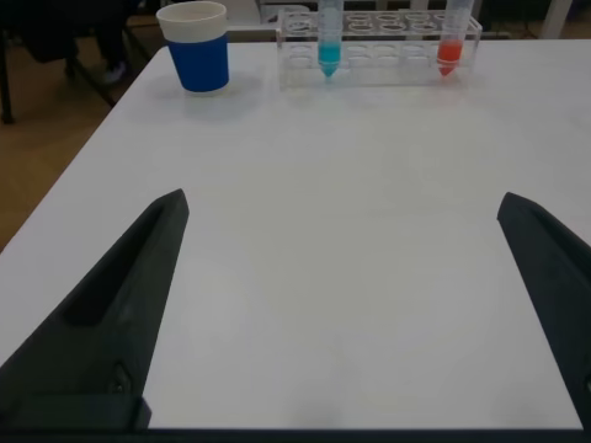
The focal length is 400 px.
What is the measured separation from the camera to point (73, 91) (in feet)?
7.088

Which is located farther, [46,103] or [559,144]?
[46,103]

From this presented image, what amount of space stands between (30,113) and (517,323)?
235.4 centimetres

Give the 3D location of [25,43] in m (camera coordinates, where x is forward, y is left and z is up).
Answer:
(1.572, 1.046, 0.690)

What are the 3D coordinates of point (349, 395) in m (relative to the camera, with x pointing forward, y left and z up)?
(0.218, -0.030, -0.096)

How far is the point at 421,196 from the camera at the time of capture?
1.111ft

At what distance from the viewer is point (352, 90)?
490mm

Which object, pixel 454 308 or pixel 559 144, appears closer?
pixel 454 308

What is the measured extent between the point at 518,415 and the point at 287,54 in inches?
17.69

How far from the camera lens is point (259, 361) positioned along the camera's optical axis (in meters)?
0.236

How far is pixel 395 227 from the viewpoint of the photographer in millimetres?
313

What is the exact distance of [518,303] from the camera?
25.5 centimetres

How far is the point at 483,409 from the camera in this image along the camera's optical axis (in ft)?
0.682

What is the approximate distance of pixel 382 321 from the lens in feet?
0.822

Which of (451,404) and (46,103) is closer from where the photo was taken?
(451,404)

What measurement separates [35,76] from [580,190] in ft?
9.046

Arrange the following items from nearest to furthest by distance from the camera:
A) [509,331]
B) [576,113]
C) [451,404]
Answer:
[451,404] < [509,331] < [576,113]

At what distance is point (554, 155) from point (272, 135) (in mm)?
282

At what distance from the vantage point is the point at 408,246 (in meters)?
0.296

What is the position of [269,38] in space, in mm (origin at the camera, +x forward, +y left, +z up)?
(2014, 132, 927)

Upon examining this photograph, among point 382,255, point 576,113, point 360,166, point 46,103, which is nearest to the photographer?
point 382,255

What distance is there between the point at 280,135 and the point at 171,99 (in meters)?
0.161

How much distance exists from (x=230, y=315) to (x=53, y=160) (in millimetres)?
1758
